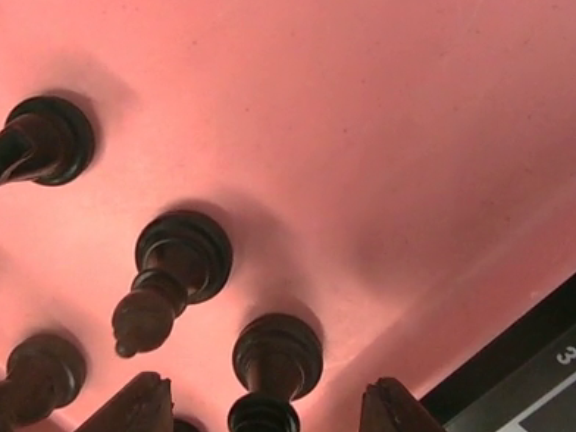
Operator: Please report the distance between the lens and the spot at (241, 109).
[A] 2.2 inches [B] 1.1 inches [C] 4.3 inches
Robot: C
Operator: Give the 3D distance separating the spot at (96, 119) and the spot at (52, 359).
[A] 2.1 inches [B] 5.0 inches [C] 3.3 inches [D] 7.6 inches
Robot: A
Operator: How far is it from the spot at (360, 121) over to the spot at (387, 196), in inches?
Robot: 0.6 inches
Operator: Say the depth of the spot at (219, 319).
[A] 1.1 inches [B] 2.3 inches [C] 0.5 inches [D] 4.8 inches
Robot: D
Operator: What distance is there between the spot at (259, 303) and the spot at (241, 109)?
[A] 6.4 inches [B] 1.6 inches [C] 3.2 inches
Robot: B
Operator: How far away from the viewer does the spot at (52, 359) sit?
[A] 4.9 inches [B] 9.7 inches
Robot: A
